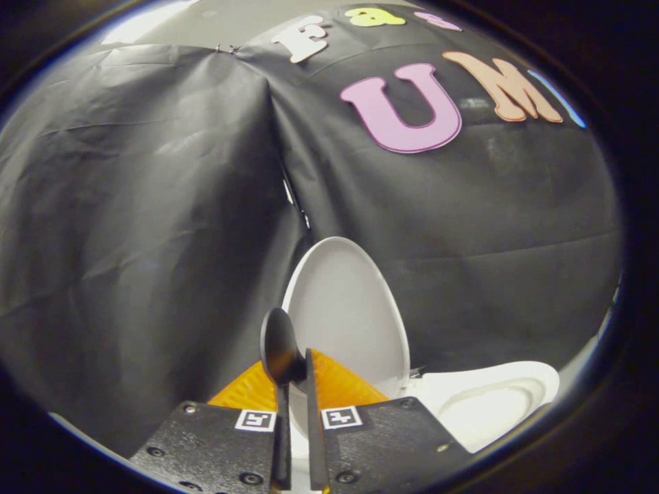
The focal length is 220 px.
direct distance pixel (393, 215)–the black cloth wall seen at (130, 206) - 57 centimetres
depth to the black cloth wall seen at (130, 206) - 27 centimetres
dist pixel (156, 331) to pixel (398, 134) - 68 centimetres
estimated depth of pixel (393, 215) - 52 centimetres
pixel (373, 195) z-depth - 53 centimetres
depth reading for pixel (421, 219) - 49 centimetres
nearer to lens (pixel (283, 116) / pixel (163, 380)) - pixel (163, 380)
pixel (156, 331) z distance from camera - 24 centimetres
